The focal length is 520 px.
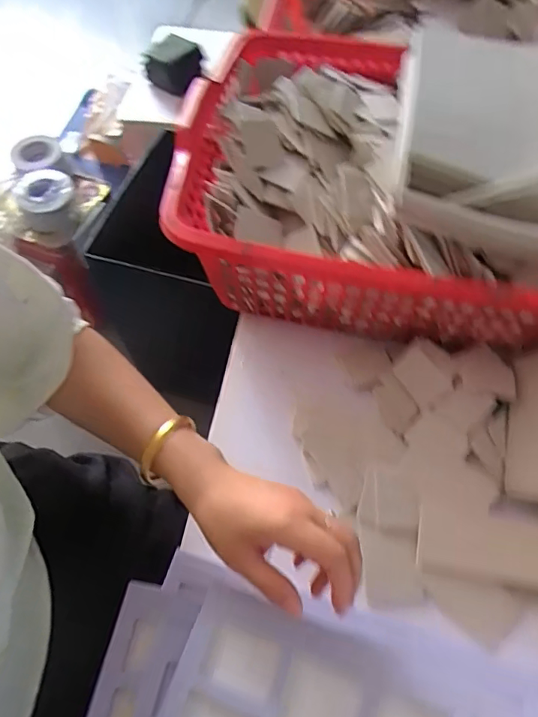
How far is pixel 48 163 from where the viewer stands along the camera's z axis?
1239 mm

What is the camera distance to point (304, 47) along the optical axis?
63.6 centimetres

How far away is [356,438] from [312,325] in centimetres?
14.3

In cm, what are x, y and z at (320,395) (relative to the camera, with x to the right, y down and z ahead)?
(5.6, 4.0, 55.6)

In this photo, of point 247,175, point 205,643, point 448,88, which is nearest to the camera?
point 205,643

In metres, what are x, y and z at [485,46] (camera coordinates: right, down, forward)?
(0.247, -0.357, 0.575)

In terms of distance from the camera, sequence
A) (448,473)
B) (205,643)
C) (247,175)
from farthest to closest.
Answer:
(247,175)
(448,473)
(205,643)

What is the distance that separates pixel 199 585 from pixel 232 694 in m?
0.097

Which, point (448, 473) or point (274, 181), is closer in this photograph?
point (448, 473)

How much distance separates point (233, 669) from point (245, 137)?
0.514 meters

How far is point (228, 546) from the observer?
38.2 centimetres

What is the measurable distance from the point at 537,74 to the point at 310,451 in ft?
1.629

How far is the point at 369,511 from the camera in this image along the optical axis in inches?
19.57

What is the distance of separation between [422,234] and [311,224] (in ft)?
0.401

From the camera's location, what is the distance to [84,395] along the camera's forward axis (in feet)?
1.437

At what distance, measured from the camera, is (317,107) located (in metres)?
0.577

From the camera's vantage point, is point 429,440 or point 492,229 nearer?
point 492,229

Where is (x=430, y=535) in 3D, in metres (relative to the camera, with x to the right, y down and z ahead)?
(0.150, 0.164, 0.482)

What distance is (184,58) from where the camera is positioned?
1.399m

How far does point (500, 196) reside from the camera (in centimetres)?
45.1

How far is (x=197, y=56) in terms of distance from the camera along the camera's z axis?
1.381 m

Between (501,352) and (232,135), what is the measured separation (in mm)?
379
